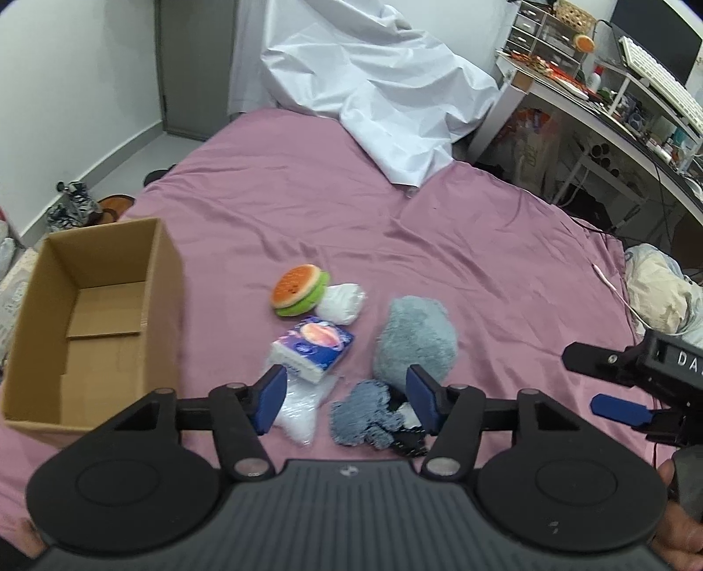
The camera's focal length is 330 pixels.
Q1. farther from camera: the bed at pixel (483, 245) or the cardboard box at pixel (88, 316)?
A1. I'd go with the bed.

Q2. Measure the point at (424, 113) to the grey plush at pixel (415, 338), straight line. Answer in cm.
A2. About 57.8 centimetres, straight-line.

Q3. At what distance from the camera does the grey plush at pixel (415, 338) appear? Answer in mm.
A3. The camera is 249 millimetres from the grey plush at pixel (415, 338).

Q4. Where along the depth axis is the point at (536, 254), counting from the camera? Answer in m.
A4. It's 0.447 metres away.

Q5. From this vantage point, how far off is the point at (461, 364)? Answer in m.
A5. Roughly 0.310 metres.

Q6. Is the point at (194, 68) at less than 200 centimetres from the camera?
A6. Yes.

